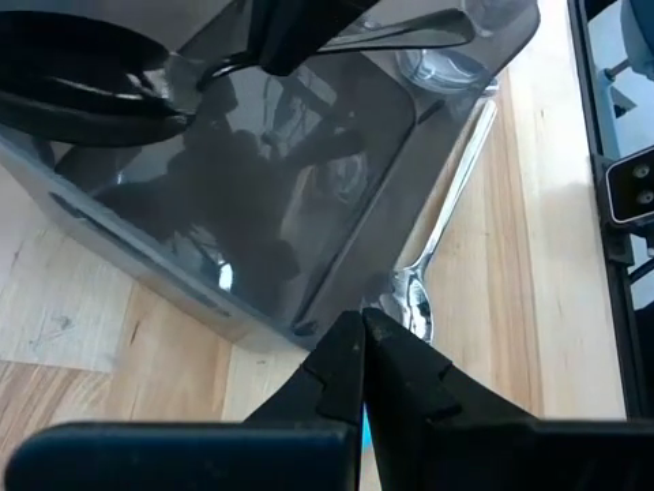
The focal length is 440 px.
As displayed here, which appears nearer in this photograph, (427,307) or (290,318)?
(290,318)

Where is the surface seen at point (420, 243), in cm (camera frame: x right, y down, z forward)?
(4.9, -0.1, 23.2)

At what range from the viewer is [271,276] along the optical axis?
7.63 inches

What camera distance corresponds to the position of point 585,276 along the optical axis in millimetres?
275

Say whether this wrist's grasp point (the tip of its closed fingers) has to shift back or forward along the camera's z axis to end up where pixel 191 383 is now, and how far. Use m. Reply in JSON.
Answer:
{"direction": "forward", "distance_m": 0.061}

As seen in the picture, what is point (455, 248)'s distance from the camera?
0.24m

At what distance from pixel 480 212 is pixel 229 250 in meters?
0.15

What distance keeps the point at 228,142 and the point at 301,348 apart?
0.328ft

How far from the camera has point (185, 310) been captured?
0.579ft

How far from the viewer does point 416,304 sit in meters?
0.21

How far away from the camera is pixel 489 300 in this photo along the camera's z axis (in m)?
0.24

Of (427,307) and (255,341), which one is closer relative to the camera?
(255,341)

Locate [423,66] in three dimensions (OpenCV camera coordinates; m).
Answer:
(0.055, -0.102, 0.253)

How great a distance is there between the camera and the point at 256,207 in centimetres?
20.1

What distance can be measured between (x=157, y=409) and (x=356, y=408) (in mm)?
128

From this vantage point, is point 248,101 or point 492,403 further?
point 248,101

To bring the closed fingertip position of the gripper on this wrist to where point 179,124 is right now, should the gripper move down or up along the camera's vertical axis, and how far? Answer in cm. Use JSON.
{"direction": "up", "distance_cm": 5.5}

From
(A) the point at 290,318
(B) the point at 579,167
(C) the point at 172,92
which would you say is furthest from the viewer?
(B) the point at 579,167

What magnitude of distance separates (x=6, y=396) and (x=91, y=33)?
0.397 feet

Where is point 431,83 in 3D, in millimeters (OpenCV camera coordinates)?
(60, -93, 256)

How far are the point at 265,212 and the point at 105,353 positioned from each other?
0.09 metres

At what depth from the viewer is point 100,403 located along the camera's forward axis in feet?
0.51

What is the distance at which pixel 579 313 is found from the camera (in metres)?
0.26

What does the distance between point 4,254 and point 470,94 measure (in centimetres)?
24.5

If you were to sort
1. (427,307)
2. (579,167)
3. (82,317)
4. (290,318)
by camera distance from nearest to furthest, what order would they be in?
(82,317) < (290,318) < (427,307) < (579,167)

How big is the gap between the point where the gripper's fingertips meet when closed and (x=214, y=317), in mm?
86

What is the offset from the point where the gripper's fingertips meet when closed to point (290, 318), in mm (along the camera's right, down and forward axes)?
(-24, 11, 81)
